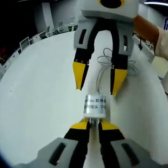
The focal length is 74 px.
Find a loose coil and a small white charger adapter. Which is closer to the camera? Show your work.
Loose coil: at (104, 60), depth ~ 23.2 cm
Small white charger adapter: at (95, 106), depth ~ 10.4 cm
Depths: 10.4 < 23.2
Closer to the camera: small white charger adapter
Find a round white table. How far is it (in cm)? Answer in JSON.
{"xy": [38, 87], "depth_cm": 18.5}
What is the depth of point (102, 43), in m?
0.32
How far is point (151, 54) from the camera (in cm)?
33.9
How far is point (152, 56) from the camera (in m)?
0.33
